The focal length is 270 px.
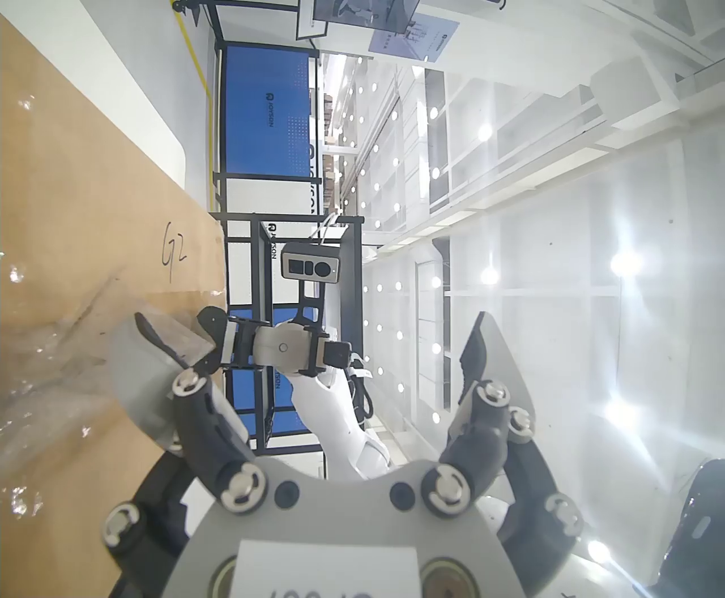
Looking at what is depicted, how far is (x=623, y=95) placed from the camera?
273.8cm

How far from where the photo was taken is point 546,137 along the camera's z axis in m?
3.648

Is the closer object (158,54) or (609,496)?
(158,54)

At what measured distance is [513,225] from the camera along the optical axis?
4.150 meters

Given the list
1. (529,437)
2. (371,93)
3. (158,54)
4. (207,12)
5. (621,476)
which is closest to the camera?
(529,437)

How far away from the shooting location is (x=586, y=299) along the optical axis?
3499mm

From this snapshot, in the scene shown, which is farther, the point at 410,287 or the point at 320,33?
the point at 410,287

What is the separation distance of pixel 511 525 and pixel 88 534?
6.69 inches

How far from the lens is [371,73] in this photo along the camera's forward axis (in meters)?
4.218

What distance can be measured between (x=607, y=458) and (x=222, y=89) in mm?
6428

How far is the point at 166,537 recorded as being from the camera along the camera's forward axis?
67 millimetres

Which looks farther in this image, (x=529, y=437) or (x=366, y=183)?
(x=366, y=183)

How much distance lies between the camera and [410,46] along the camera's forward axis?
9.240 feet

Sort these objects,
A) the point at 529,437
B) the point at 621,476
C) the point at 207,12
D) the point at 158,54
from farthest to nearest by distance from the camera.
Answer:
the point at 621,476 > the point at 207,12 > the point at 158,54 > the point at 529,437

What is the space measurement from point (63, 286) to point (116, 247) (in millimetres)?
43

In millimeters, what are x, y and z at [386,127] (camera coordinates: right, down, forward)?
(734, -3300, 4969)

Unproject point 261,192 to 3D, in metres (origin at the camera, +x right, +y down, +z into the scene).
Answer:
(-0.933, -1.221, 2.939)

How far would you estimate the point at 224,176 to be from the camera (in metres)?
2.864

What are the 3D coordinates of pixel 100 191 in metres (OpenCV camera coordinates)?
(-0.117, -0.053, 0.121)

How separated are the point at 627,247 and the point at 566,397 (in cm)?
214.4

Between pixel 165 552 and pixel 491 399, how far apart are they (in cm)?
9.4

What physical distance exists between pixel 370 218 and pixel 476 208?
2.053 meters

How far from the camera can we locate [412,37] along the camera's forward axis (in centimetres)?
269.6
